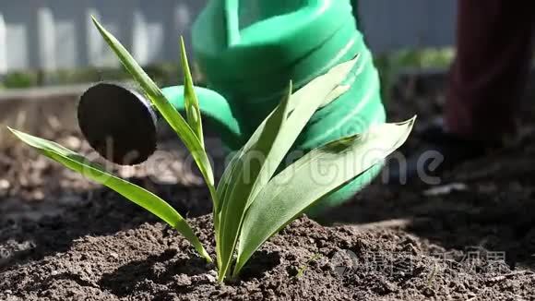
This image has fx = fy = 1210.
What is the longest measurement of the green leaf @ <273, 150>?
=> 17.5 centimeters
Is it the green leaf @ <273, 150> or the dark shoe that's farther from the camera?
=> The dark shoe
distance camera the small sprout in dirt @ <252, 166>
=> 82.6 centimeters
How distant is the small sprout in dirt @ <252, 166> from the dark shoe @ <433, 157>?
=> 57.9 centimeters
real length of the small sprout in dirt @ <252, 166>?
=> 27.5 centimeters
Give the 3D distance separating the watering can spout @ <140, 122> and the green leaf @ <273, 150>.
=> 10.0 centimeters
